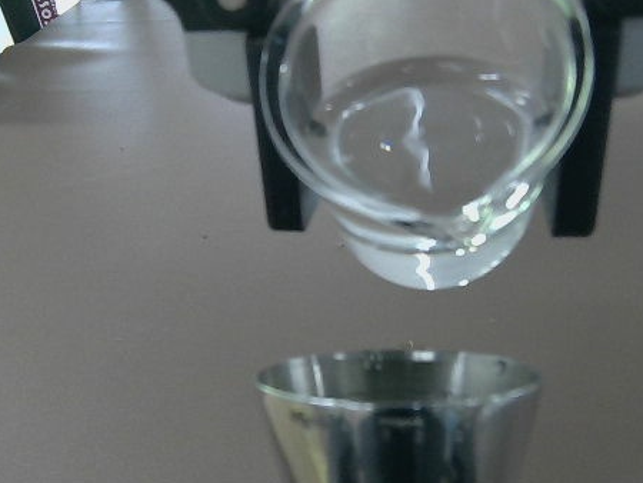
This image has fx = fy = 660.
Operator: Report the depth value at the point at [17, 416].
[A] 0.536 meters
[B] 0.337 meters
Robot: [B]
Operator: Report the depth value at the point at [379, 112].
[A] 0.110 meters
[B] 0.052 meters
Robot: [A]
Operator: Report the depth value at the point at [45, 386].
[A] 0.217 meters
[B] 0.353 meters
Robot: [B]
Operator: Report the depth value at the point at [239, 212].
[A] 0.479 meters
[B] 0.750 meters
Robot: [A]
